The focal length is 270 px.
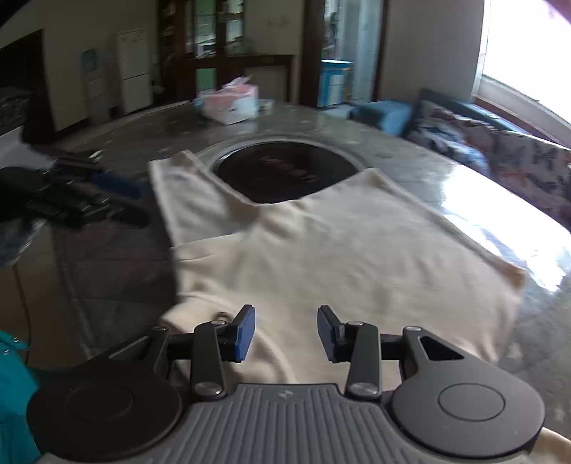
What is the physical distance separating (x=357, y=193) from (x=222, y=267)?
0.702 ft

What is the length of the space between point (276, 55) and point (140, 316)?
103.32 inches

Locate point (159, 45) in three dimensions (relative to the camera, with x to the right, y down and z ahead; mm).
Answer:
(-2090, -3341, 3018)

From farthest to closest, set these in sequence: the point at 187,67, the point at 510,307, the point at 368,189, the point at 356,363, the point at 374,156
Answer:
the point at 187,67, the point at 374,156, the point at 368,189, the point at 510,307, the point at 356,363

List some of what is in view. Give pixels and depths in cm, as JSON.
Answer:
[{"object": "dark round plate", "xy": [286, 171], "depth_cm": 40.1}, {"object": "pink tissue box", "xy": [231, 102], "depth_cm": 53.7}, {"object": "grey desk", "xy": [142, 136], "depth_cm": 53.8}]

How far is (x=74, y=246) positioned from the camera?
0.256 meters

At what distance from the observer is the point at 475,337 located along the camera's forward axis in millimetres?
186

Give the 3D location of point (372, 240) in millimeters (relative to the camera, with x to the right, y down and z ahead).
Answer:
(93, -9, 278)

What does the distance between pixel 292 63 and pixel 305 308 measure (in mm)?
2749

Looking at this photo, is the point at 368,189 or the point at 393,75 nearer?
the point at 368,189

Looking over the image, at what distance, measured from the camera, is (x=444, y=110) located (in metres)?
1.443

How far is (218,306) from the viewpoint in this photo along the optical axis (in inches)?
7.80

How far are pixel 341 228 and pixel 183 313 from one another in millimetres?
190

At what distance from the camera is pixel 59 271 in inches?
8.87

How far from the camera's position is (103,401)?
0.045 meters

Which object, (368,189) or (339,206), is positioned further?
(368,189)

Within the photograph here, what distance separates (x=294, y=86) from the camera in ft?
7.743

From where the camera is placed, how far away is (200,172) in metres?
0.386
